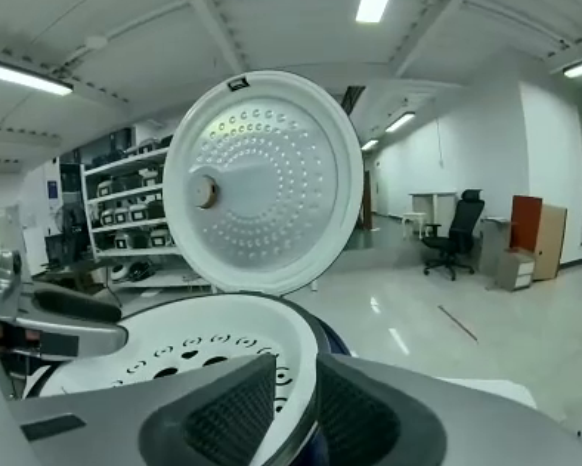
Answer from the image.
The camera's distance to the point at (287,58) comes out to 2.41m.
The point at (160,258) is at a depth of 3.12m.
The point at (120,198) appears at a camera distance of 2.81m.
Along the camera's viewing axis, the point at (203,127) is 0.27m out.
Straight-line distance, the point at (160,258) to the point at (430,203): 4.43m.
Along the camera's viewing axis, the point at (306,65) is 2.58m out.
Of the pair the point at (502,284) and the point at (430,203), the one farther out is the point at (430,203).
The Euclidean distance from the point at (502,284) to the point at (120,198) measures 5.04m.
